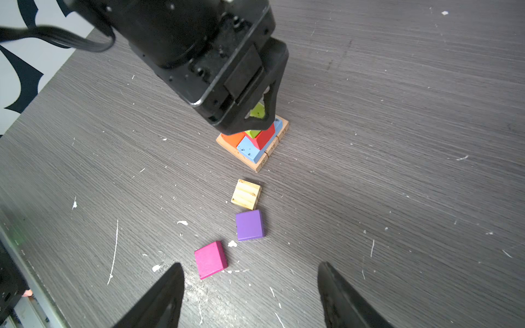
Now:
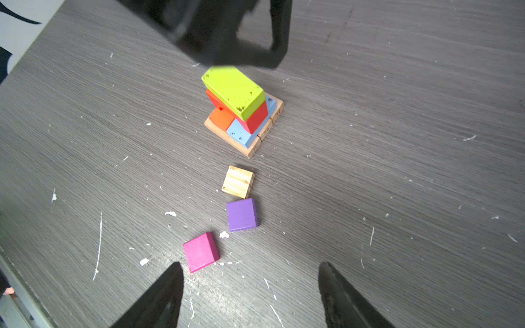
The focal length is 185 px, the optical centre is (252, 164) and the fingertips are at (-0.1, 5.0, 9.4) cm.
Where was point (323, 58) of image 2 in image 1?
[325, 82]
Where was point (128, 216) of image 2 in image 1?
[143, 224]
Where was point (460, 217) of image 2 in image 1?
[456, 232]
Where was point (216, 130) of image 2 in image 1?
[227, 146]
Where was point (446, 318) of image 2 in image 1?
out of view
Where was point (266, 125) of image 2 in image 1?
[273, 143]
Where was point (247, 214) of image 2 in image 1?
[254, 224]
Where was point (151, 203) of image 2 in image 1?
[164, 212]
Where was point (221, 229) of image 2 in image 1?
[229, 238]
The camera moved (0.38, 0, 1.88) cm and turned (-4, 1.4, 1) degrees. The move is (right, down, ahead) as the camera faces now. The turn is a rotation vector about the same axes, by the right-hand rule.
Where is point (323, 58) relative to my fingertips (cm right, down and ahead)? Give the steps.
Match in image 1: (325, 82)
Lens distortion: small
Without the rotation = (325, 82) rotated by (4, -1.4, -1) degrees = (321, 66)
Disparity in y = 66 - 58 = 8 px, too small to triangulate
Estimated depth ~ 24.4 cm
Right of the camera ~ 9.5 cm
Down from the camera ~ -13.3 cm
Offset = (right, down, depth) - fingertips = (9.5, -13.3, 24.4) - (-0.1, 5.0, 9.4) = (9.6, -18.3, 15.0) cm
Between the fingers? no
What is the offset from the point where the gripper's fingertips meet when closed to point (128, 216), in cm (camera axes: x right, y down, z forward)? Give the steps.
Match in image 1: (143, 224)
Lens distortion: small
Without the rotation = (143, 224) rotated by (4, -1.4, -1) degrees = (140, 213)
Disparity in x = 140 - 128 = 12 px
Pixels from centre = 140 - 252 = -112 px
Depth = (focal length * move right - pixels from centre * move ahead) / disparity = (185 * 0.38 - (-112) * 1.88) / 12 = (70.3 - (-210.56)) / 12 = 280.86 / 12 = 23.4 cm
Right of the camera ~ -15.6 cm
Down from the camera ~ 6.1 cm
Offset = (right, down, depth) - fingertips = (-15.6, 6.1, 23.4) - (-0.1, 5.0, 9.4) = (-15.5, 1.1, 14.0) cm
Between the fingers? no
